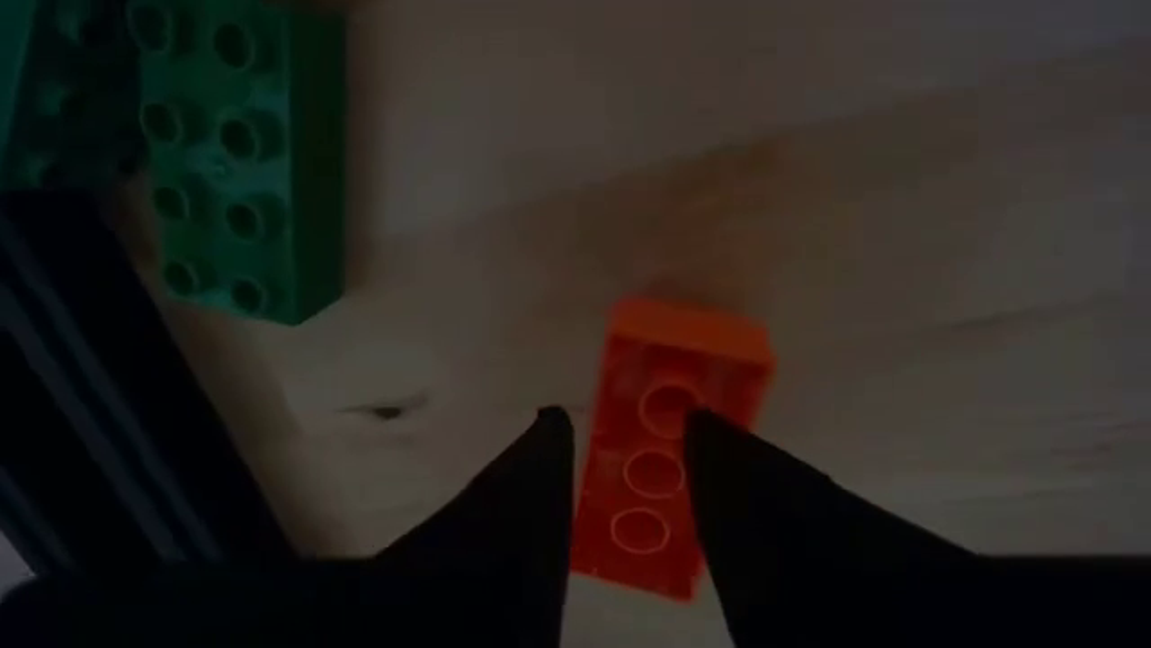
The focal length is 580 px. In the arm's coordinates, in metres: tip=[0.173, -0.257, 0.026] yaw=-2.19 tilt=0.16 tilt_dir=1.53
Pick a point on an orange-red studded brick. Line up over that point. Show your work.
Orange-red studded brick: at (664, 441)
Going straight down, the gripper lands at: (633, 422)
Gap right in the image ~ 0.006 m
Gap up in the image ~ -0.003 m
Image right, in the arm's axes = (cos(yaw), sin(yaw)) = (cos(-2.19), sin(-2.19)) = (-0.580, -0.814)
Image up, in the arm's axes = (-sin(yaw), cos(yaw)) = (0.814, -0.580)
Move = gap right * image right + gap up * image up = 0.006 * (-0.580, -0.814) + (-0.003) * (0.814, -0.580) = (-0.006, -0.003) m
New position = tip + move = (0.173, -0.257) + (-0.006, -0.003) = (0.167, -0.260) m
Distance to move = sqrt((-0.006)**2 + (-0.003)**2) = 0.007 m
Already lined up (within 0.02 m)? 0.007 < 0.02, so yes
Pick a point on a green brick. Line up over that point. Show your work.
Green brick: at (236, 162)
Going straight down, the gripper lands at: (633, 422)
Gap right in the image ~ -0.081 m
Gap up in the image ~ 0.046 m
Image right, in the arm's axes = (cos(yaw), sin(yaw)) = (cos(-2.19), sin(-2.19)) = (-0.580, -0.814)
Image up, in the arm's axes = (-sin(yaw), cos(yaw)) = (0.814, -0.580)
Move = gap right * image right + gap up * image up = -0.081 * (-0.580, -0.814) + 0.046 * (0.814, -0.580) = (0.084, 0.039) m
New position = tip + move = (0.173, -0.257) + (0.084, 0.039) = (0.257, -0.218) m
Distance to move = sqrt(0.084**2 + 0.039**2) = 0.093 m
Already lined up (within 0.02 m)? 0.093 >= 0.02, so no
